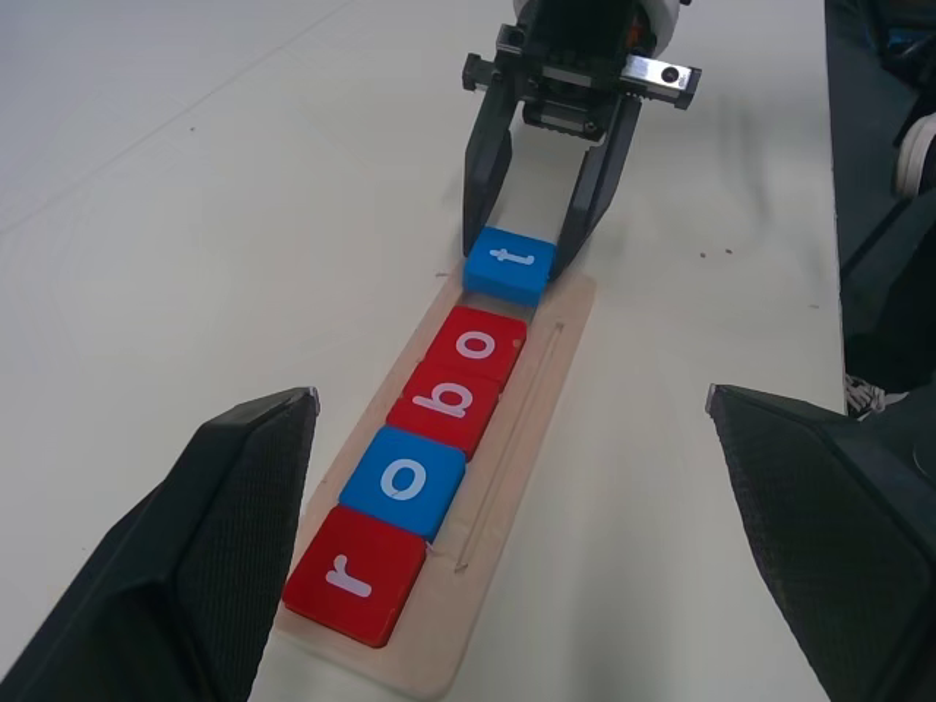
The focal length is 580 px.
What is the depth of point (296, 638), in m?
0.153
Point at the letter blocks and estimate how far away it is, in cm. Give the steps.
Location: (435, 452)
Edge pixels: (361, 460), (450, 498)
Size in the image = sqrt((450 - 361)**2 + (498 - 460)**2) = 97 px
Physical size ~ 3.0 cm
Depth = focal length * physical size / size in the image = 580 * 3.0 / 97 = 17.9 cm
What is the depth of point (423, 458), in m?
0.180
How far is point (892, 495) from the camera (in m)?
0.063
